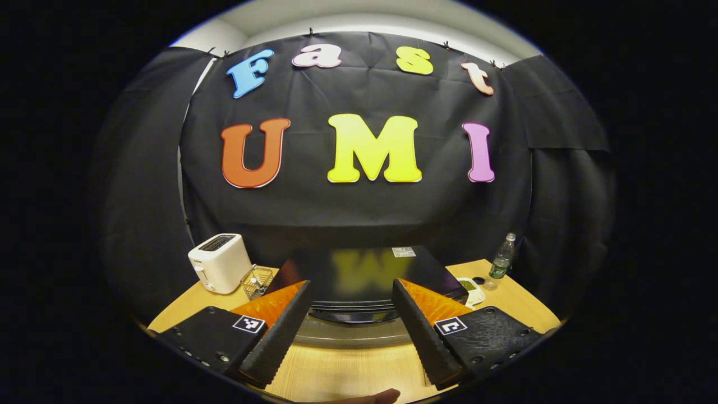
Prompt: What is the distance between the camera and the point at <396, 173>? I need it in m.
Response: 0.584 metres

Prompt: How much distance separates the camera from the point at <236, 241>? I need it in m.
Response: 0.462 metres

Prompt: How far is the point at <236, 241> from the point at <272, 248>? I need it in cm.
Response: 15.3 centimetres

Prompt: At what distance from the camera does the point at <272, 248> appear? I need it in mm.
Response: 591 millimetres

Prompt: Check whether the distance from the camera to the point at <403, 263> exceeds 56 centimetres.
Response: No

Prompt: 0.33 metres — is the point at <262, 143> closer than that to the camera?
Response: No

